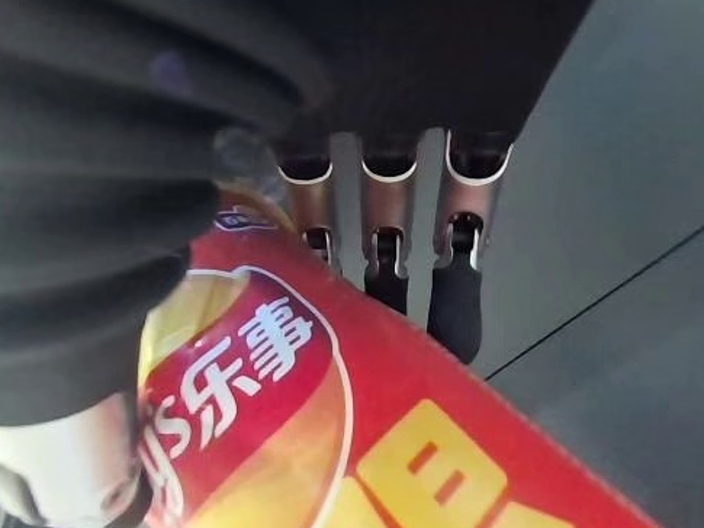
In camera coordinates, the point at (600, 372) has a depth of 12.1in.
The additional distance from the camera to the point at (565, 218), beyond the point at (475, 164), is 7.9in.
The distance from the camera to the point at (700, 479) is 10.8in.
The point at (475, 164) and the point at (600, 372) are 10.5in apart.
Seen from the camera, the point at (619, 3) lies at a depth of 10.4in.
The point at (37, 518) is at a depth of 3.1in.
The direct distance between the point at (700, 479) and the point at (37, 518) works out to 13.8in.
